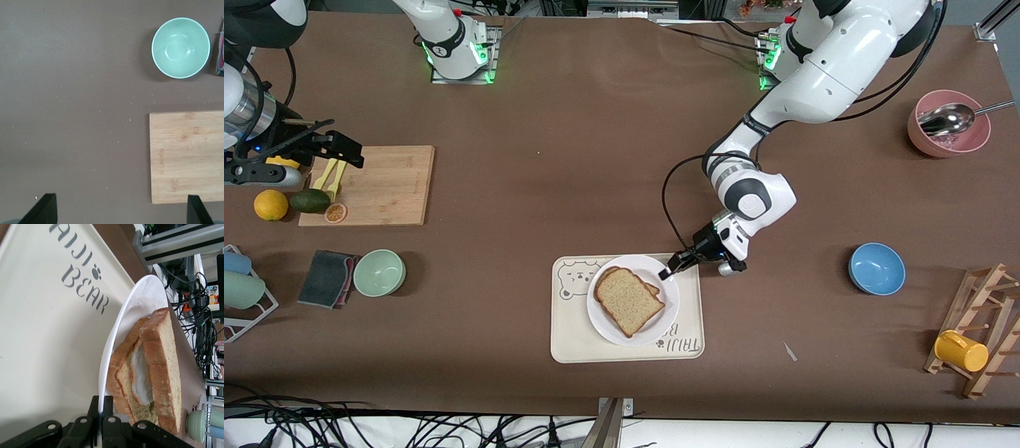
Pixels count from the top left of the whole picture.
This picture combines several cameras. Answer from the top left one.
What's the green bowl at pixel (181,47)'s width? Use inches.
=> 4.7 inches
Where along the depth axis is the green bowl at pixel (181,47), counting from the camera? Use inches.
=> 19.2 inches
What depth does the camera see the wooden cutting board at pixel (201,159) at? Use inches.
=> 21.5 inches
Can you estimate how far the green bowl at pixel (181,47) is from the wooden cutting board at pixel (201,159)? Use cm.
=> 27.2 centimetres
